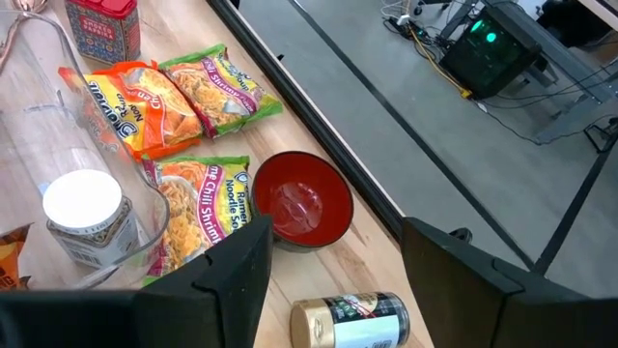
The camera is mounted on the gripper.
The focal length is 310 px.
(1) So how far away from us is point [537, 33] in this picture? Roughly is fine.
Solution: Point [537, 33] sits 220 cm from the camera.
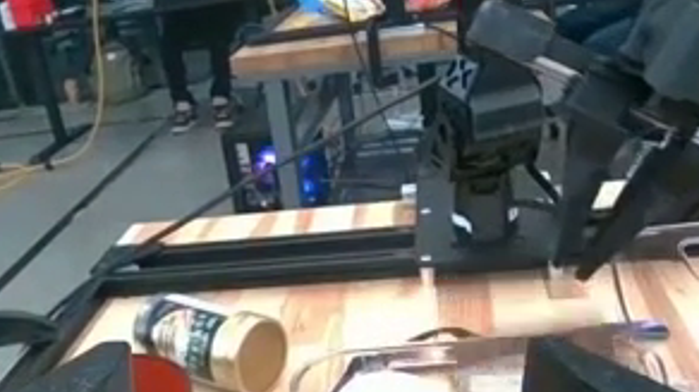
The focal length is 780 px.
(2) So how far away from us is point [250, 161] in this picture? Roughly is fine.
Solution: Point [250, 161] sits 277 cm from the camera.
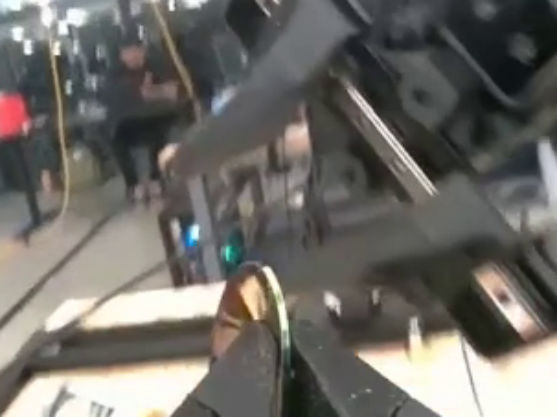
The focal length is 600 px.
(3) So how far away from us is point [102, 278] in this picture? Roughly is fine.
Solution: Point [102, 278] sits 345 cm from the camera.
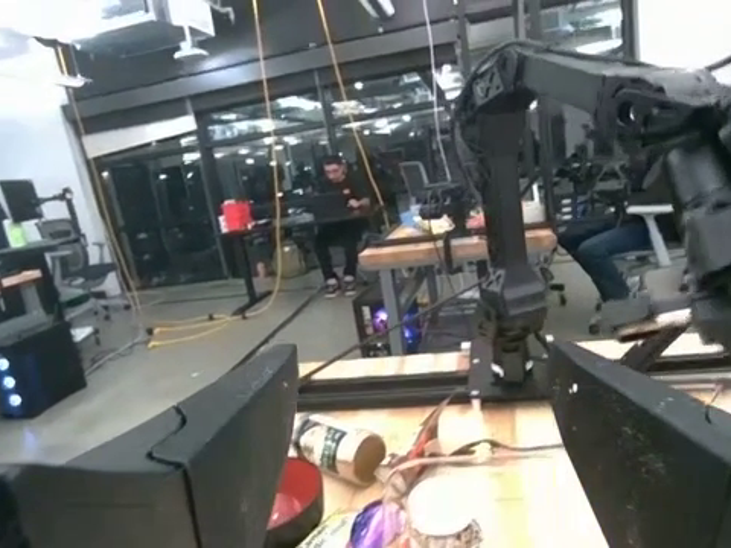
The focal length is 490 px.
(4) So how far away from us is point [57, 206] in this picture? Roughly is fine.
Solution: Point [57, 206] sits 433 cm from the camera.
